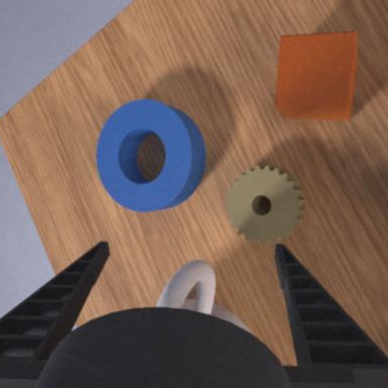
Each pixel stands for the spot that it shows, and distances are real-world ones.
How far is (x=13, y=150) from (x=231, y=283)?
0.631 feet

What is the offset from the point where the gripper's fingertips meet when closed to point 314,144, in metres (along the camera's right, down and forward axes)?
(0.064, -0.051, 0.017)

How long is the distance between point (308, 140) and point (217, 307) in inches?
4.25

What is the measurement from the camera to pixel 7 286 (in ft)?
4.522

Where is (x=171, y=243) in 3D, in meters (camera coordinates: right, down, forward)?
(-0.014, 0.030, 0.218)

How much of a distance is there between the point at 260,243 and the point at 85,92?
0.154 metres

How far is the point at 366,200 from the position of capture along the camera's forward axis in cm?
16.9

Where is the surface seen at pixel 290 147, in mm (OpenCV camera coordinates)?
(52, -25, 184)

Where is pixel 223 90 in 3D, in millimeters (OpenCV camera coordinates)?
(17, -59, 199)

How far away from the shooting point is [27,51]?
1.277m

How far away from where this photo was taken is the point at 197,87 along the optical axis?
0.206 m

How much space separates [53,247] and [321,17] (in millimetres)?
228

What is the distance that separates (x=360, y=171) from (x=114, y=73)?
0.162 metres

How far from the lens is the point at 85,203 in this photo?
0.246 metres

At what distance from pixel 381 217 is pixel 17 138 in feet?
0.828

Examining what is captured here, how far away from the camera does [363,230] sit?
0.170 meters

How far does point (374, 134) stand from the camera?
0.166m

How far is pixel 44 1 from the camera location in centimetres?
123.2

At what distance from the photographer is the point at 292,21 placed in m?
0.181
